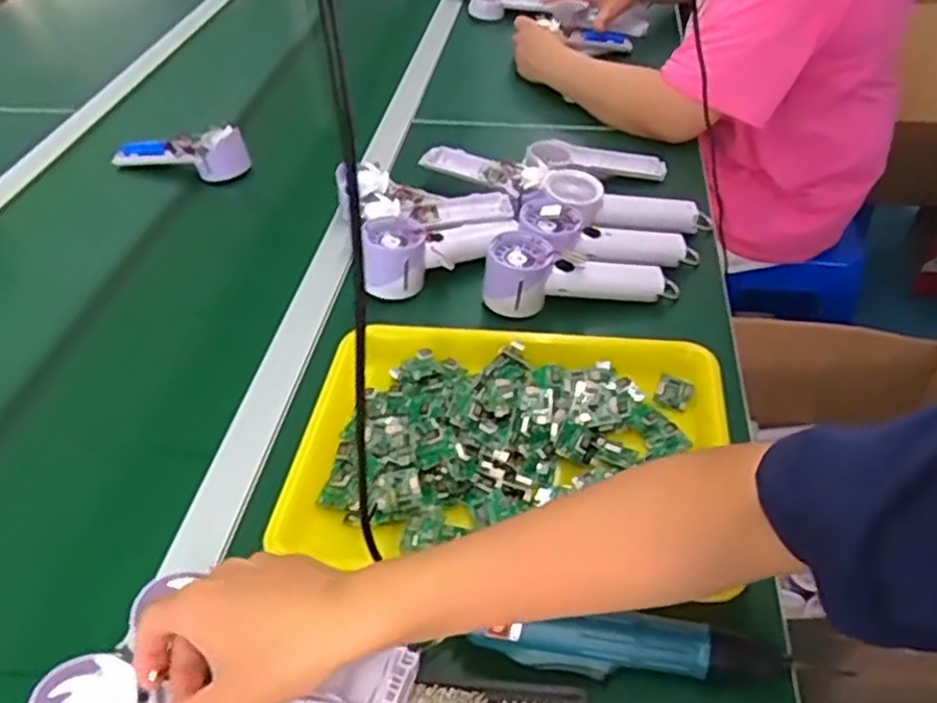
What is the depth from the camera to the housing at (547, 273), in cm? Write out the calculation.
Opposite edges: (488, 247), (677, 297)
True span parallel to the image plane: about 19.7 cm
Apparent span = sqrt((677 - 488)^2 + (297 - 247)^2) = 196 px
Focal length: about 740 px
Distance from the camera = focal length * true span / apparent span = 740 * 19.7 / 196 = 74.4 cm
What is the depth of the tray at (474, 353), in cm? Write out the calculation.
Opposite edges: (262, 538), (723, 380)
True span parallel to the image plane: about 39.6 cm
Apparent span = sqrt((723 - 262)^2 + (538 - 380)^2) = 487 px
Distance from the camera = focal length * true span / apparent span = 740 * 39.6 / 487 = 60.2 cm
